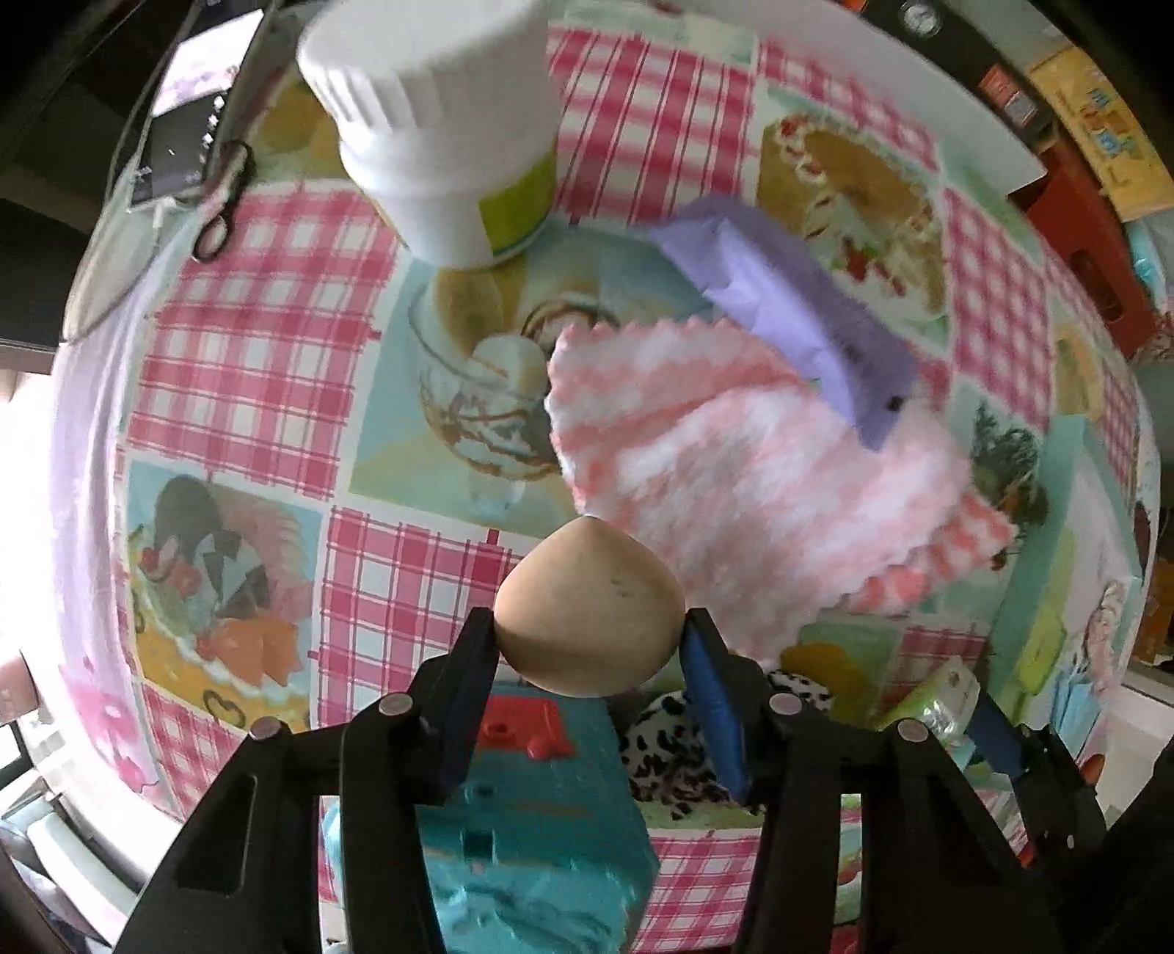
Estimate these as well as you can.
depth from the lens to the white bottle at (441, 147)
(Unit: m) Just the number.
0.069
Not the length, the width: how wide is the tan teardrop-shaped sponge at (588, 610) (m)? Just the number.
0.046
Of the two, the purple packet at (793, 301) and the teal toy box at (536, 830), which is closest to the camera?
teal toy box
